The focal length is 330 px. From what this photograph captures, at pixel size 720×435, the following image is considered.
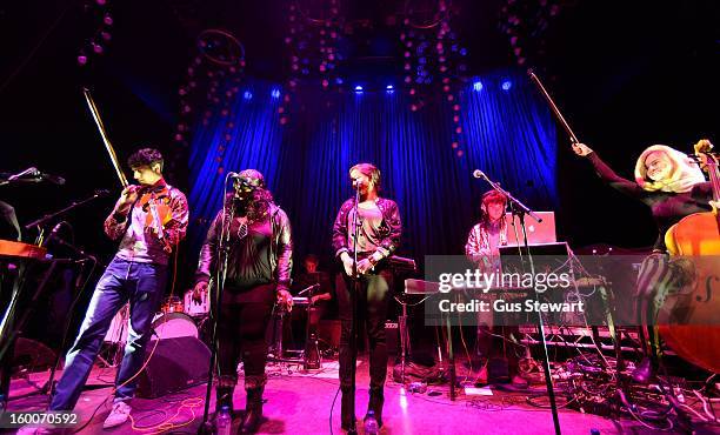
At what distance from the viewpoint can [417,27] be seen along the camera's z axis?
6145 millimetres

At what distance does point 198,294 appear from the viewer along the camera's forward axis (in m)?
2.59

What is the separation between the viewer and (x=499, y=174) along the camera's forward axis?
7094 millimetres

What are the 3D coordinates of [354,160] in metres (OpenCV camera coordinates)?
(-0.13, -1.37, 7.86)

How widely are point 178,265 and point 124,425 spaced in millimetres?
4500

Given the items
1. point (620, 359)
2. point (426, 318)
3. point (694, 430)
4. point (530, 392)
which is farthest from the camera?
point (426, 318)

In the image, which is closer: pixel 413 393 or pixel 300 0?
pixel 413 393

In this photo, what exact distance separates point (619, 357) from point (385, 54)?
23.2ft

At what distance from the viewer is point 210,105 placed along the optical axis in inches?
284

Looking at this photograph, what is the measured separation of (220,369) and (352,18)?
6.32 m

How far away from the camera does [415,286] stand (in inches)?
161

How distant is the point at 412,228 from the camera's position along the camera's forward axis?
740 centimetres

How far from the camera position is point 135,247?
2.90 m

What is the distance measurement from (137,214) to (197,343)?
210cm

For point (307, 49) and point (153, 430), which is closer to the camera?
point (153, 430)

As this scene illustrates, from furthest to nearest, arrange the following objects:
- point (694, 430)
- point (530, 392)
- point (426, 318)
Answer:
point (426, 318) → point (530, 392) → point (694, 430)

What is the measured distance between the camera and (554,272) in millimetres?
3961

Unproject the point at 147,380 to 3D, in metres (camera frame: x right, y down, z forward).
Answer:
(-2.25, 1.73, 3.48)

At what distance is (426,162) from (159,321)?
5.98m

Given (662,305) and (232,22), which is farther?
(232,22)

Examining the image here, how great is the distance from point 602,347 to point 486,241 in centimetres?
259

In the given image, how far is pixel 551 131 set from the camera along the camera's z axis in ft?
22.6

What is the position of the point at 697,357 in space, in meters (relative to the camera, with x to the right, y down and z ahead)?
(2.47, 1.03, 2.41)
